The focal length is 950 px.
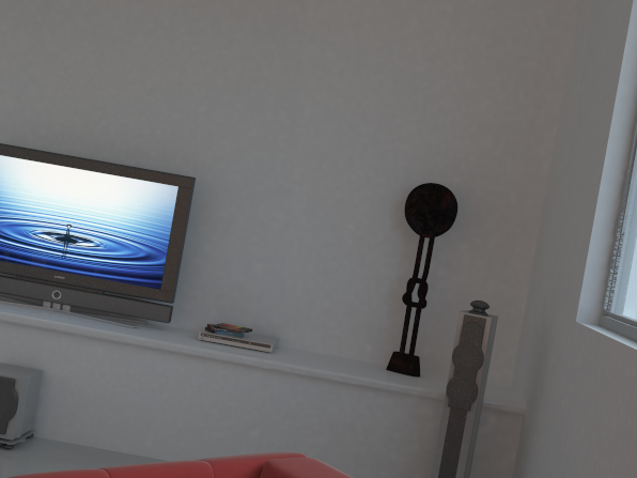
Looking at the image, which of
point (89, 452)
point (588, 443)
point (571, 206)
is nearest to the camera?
point (588, 443)

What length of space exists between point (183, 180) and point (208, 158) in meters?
0.30

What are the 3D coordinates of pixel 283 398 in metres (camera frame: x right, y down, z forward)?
(-0.19, 0.87, 5.21)

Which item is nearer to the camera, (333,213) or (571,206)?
(571,206)

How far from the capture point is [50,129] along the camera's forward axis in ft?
19.4

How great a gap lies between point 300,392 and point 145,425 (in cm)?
87

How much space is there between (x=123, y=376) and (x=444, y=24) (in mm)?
2799

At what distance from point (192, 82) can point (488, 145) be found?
185 cm

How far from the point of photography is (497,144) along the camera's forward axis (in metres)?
5.71

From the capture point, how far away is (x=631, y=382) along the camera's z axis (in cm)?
318

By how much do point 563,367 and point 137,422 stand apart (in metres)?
2.37

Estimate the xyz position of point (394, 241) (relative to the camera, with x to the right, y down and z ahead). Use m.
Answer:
(0.47, 0.01, 5.76)

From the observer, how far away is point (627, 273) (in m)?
3.95

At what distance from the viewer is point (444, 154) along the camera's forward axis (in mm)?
5736

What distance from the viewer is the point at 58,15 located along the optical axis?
232 inches

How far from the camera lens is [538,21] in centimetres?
569

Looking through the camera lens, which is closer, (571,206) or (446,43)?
(571,206)

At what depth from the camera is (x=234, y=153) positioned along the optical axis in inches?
229

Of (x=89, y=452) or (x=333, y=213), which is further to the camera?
(x=333, y=213)

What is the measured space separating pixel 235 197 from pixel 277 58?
0.89 metres

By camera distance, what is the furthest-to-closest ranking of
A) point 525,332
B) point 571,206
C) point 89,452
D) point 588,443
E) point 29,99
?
1. point 29,99
2. point 525,332
3. point 89,452
4. point 571,206
5. point 588,443

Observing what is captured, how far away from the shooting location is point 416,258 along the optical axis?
5.55 meters

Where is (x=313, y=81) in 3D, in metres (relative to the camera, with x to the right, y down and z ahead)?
(-0.03, -0.96, 5.79)
